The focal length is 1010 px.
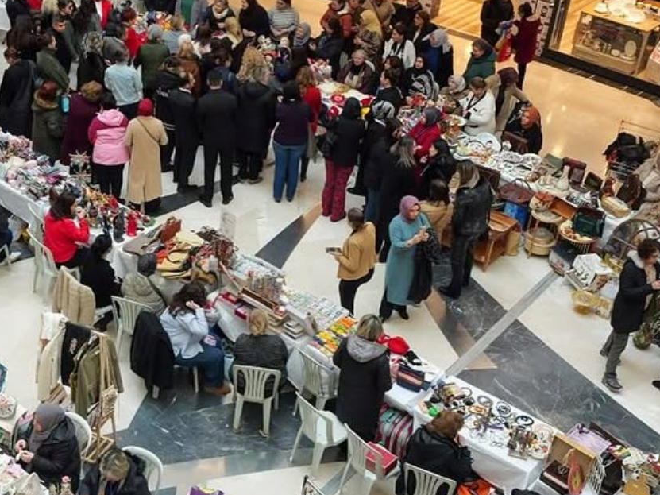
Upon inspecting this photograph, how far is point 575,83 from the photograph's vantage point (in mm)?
15365

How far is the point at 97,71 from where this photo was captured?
11.6 m

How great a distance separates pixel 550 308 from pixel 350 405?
134 inches

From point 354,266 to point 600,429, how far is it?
2487mm

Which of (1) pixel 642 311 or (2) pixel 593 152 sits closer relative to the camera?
(1) pixel 642 311

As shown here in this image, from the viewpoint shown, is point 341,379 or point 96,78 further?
point 96,78

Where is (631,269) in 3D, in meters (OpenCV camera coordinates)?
(2.49, 0.18, 8.54)

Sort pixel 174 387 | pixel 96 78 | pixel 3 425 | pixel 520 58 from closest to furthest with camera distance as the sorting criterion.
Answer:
pixel 3 425 < pixel 174 387 < pixel 96 78 < pixel 520 58

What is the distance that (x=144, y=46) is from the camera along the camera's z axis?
11.7 metres

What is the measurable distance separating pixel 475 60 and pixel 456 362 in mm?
4620

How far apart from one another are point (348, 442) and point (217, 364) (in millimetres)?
1369

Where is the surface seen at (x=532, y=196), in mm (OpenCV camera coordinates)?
(2129, -536, 10791)

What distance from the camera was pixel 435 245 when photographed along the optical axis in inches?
353

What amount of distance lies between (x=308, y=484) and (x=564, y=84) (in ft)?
34.0

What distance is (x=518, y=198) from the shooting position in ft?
35.7

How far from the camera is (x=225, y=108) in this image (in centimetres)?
1044

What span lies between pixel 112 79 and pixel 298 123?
213cm

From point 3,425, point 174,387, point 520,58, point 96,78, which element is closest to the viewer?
point 3,425

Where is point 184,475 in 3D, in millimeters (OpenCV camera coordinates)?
(-1109, 1741, 7646)

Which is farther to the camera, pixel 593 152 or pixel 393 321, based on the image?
pixel 593 152

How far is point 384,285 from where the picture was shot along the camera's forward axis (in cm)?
1007

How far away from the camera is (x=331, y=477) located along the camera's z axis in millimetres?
7772

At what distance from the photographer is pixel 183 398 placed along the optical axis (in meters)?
8.36
